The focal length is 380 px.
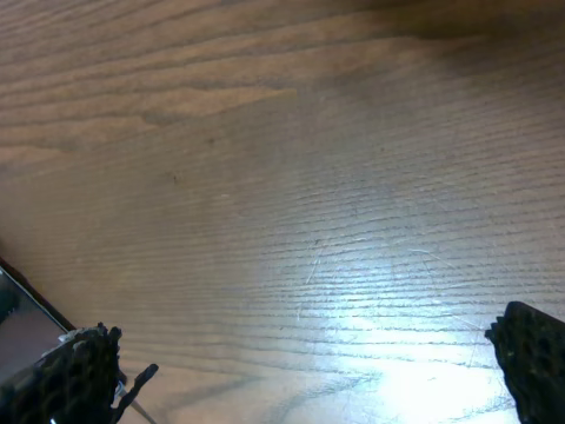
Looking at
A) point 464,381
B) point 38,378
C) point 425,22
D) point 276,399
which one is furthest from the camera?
point 276,399

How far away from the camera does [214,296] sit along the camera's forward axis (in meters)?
0.262

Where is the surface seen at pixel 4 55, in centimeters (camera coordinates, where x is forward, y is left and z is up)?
(29.0, 20.9, 11.7)

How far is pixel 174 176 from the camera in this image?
0.256 meters

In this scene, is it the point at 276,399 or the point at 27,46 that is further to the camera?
the point at 27,46

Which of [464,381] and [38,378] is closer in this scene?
[38,378]

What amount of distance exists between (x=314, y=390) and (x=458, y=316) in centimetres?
10.4

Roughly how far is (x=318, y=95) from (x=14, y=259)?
0.956 ft

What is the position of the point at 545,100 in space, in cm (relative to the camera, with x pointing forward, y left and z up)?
(17.6, -12.5, 5.3)

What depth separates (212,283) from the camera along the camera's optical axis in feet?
0.856

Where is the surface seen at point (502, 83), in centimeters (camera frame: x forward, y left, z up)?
(18.1, -10.7, 6.3)

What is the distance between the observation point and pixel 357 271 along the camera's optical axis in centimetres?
22.3

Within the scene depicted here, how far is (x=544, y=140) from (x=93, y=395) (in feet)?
0.678

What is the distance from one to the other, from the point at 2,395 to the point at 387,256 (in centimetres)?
18.4

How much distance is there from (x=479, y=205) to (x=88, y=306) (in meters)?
0.290

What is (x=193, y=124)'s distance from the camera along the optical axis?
244 mm

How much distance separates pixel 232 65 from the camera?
0.748ft

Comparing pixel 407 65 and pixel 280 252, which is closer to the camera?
pixel 407 65

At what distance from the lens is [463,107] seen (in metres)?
0.189

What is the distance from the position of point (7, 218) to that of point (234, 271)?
0.211 meters

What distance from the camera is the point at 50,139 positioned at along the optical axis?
0.289m

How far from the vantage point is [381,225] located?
0.214m

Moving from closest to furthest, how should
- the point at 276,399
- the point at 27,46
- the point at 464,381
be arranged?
the point at 464,381, the point at 276,399, the point at 27,46
